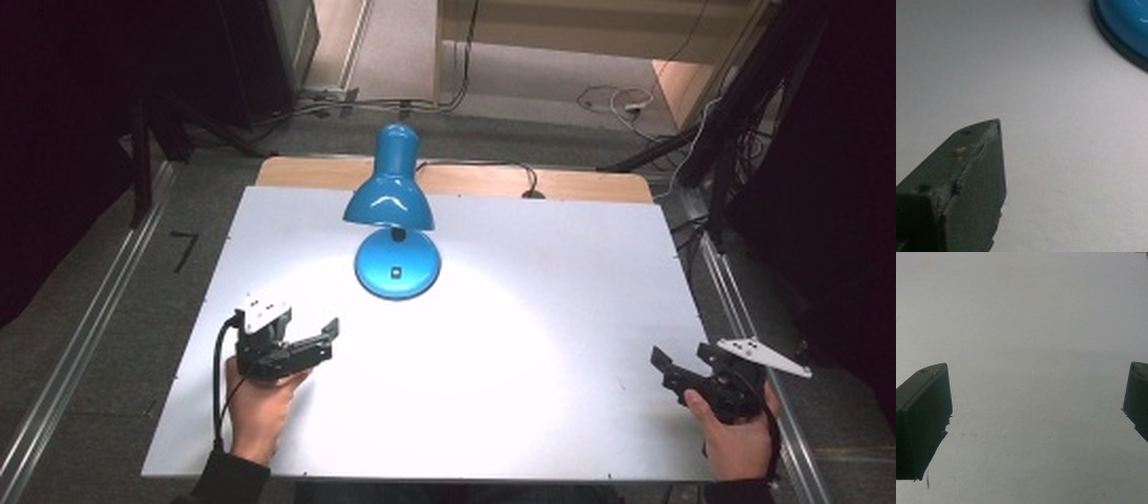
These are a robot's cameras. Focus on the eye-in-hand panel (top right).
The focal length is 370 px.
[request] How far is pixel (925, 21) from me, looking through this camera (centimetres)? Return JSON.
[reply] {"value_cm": 22.5}
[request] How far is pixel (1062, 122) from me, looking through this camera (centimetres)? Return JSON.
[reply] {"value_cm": 17.8}
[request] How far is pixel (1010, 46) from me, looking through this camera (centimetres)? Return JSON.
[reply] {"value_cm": 21.2}
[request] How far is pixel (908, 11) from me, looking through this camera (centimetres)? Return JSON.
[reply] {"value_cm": 23.0}
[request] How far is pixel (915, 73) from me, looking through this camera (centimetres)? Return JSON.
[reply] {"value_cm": 19.9}
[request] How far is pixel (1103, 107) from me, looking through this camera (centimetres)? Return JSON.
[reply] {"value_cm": 18.4}
